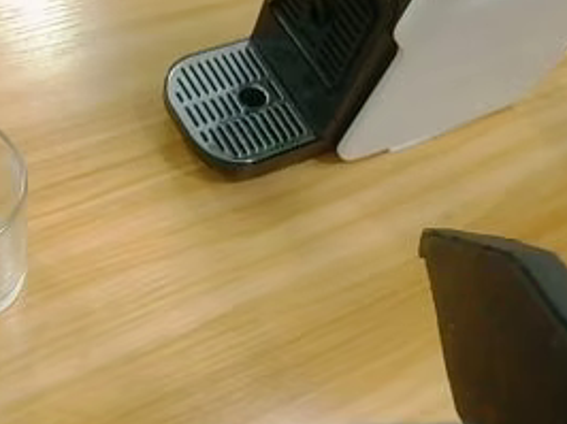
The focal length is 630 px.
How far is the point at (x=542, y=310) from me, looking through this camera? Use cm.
9.4 centimetres
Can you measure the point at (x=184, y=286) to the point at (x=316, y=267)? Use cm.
8.3 centimetres
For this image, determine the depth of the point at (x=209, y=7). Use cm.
47.1 centimetres
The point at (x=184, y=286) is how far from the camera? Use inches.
13.6 inches
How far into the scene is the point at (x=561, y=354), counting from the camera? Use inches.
3.5 inches
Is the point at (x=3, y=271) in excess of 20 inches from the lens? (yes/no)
no
